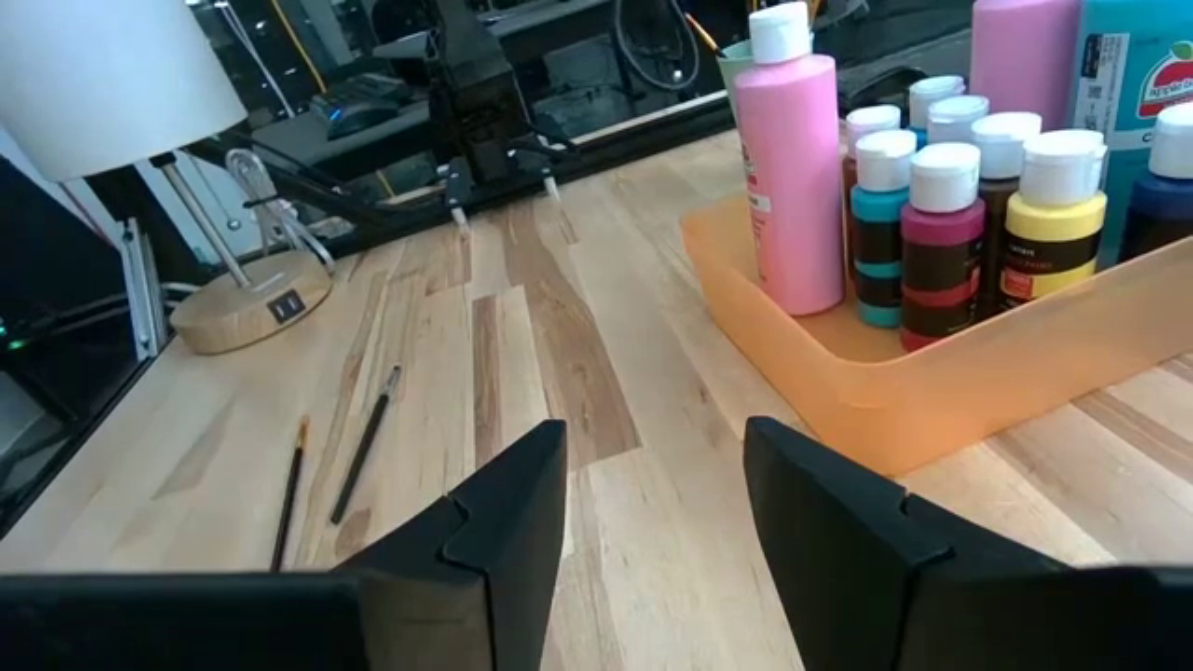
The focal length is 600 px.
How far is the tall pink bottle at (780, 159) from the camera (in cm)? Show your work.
True size ≈ 4.7 cm
Opposite edges: (746, 163), (838, 154)
Size in pixels = √((838 - 746)² + (163 - 154)²) = 92 px
Depth = focal length · true size / size in pixels = 600 · 4.7 / 92 = 30.7 cm
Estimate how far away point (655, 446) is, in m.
0.301
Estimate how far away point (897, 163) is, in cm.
28.1
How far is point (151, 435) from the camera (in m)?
0.448
